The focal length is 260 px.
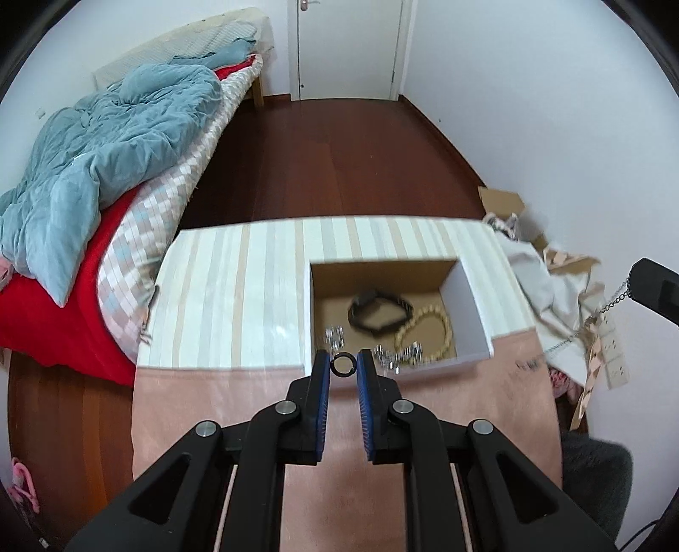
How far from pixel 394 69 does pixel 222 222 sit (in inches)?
75.55

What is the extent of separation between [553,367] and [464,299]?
1.860 feet

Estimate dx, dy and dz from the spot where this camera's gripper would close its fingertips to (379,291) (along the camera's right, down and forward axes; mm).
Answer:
(44, -32, 173)

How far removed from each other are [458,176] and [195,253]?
1396 millimetres

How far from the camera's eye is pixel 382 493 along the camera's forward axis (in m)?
0.210

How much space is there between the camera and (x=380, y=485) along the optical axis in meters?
0.215

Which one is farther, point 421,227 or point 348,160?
point 348,160

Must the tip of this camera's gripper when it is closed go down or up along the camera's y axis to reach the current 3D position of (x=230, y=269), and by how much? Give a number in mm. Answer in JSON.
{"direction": "up", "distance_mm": 62}

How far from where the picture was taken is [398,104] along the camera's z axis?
6.016 feet

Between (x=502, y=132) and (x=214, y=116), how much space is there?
3.920ft

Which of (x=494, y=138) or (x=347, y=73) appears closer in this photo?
(x=494, y=138)

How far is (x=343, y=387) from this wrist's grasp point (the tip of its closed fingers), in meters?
0.157

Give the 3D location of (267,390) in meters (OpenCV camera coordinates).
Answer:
(-0.081, 0.113, 0.265)

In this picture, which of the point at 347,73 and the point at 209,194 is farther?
the point at 347,73

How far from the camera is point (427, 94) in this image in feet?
4.639

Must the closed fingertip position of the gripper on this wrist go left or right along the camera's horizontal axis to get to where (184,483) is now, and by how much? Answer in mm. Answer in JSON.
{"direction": "left", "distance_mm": 39}

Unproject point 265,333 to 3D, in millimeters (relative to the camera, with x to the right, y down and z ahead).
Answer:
(-90, 54, 300)

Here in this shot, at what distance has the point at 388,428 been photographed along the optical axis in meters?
0.074

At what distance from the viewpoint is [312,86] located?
5.527 feet

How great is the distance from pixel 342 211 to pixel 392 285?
0.794m

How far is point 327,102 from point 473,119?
1.270 m

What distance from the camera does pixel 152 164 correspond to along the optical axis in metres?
0.391

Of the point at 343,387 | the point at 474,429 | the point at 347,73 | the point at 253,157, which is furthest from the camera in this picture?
the point at 347,73

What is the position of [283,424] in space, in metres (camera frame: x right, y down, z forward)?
(-0.018, 0.042, 0.071)

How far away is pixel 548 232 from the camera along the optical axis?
747mm

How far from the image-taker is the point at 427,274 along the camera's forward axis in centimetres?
30.2

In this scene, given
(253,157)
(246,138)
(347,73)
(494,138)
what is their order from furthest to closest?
(347,73) → (246,138) → (253,157) → (494,138)
